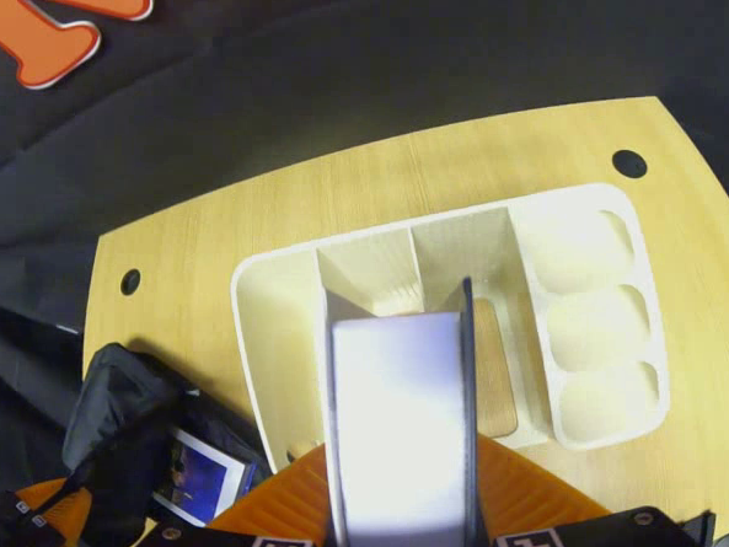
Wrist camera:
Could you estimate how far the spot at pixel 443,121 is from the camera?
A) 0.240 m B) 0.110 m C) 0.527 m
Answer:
C
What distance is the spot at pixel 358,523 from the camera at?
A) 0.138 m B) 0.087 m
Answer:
B
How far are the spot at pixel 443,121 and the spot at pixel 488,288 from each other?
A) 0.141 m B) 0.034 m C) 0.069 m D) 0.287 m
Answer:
D
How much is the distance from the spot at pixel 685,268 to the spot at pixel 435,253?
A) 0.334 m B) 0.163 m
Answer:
A
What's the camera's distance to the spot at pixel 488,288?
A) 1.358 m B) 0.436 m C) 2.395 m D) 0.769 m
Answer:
B
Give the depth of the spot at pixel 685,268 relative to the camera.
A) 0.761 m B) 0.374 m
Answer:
B
